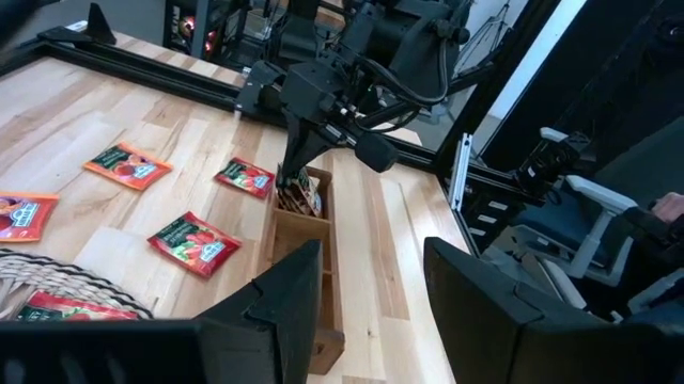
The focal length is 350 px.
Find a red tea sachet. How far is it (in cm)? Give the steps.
Position in the image: (198, 245)
Edge pixels: (166, 226), (223, 260)
Apparent span = sqrt((223 - 166)^2 + (260 - 226)^2) = 66 px
Real span ≈ 7.5 cm
Depth = focal length * real span / apparent span = 350 * 7.5 / 66 = 39.8 cm
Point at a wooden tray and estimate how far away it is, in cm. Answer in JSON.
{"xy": [291, 228], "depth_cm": 41.2}
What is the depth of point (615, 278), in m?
1.355
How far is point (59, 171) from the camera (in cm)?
38.7
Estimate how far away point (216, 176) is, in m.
0.476
